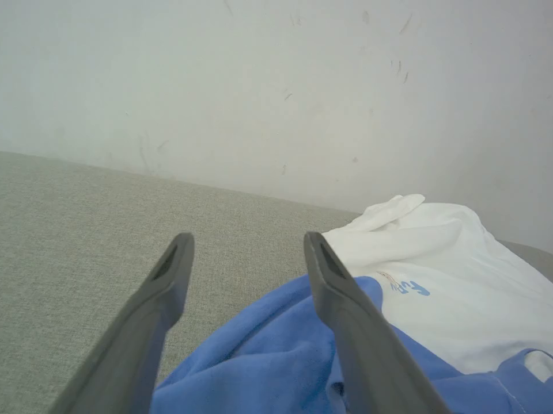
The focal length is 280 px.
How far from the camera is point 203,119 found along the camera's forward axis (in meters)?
0.480

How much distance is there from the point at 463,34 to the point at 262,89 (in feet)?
1.065

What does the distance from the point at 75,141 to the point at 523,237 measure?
3.253ft

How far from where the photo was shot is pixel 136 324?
0.066 metres

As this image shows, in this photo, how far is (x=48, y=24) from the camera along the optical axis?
0.383 meters

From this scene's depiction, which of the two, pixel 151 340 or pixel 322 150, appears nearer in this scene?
pixel 151 340

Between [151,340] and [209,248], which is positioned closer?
[151,340]

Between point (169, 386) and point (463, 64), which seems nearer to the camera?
point (169, 386)

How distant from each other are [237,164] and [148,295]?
1.541 ft

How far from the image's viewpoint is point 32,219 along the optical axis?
241mm

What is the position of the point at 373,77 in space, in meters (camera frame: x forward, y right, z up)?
(0.463, 0.157, 0.211)

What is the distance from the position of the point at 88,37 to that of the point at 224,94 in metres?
0.222

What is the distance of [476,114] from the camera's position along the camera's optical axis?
1.670 ft

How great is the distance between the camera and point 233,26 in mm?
408

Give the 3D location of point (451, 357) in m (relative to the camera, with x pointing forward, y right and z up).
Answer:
(0.218, 0.131, -0.114)

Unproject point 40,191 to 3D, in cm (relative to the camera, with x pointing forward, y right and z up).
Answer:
(28.2, -25.3, 1.7)

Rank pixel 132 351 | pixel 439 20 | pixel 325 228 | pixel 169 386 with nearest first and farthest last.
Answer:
pixel 132 351 → pixel 169 386 → pixel 325 228 → pixel 439 20

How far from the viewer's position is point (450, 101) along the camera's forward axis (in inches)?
19.43

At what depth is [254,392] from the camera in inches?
5.85

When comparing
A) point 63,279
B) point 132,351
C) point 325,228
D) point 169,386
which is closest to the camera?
point 132,351

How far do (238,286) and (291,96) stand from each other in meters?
0.352

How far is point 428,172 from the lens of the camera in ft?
1.867

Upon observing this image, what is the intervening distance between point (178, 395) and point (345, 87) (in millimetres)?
470
